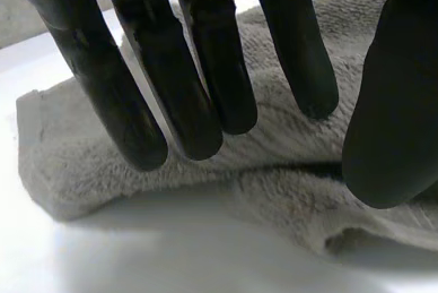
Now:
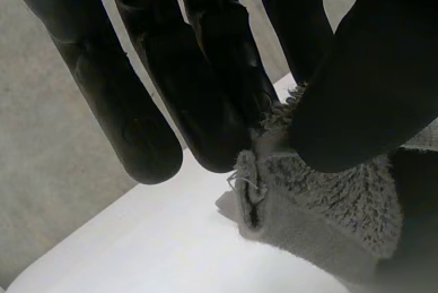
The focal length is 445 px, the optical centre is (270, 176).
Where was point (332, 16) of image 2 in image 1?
out of view
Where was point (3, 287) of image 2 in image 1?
out of view
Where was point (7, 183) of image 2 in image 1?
out of view
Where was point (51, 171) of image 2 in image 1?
out of view
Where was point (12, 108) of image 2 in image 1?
out of view
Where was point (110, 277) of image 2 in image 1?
out of view
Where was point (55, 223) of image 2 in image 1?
out of view
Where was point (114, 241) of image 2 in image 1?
out of view
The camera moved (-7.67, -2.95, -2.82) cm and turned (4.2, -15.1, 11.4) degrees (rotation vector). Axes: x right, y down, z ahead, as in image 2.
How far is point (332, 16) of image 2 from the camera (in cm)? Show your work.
Match in image 1: out of view, so can't triangulate
Estimated depth: about 77.1 cm
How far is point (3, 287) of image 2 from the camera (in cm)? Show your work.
Match in image 1: out of view, so can't triangulate
Estimated depth: about 67.3 cm
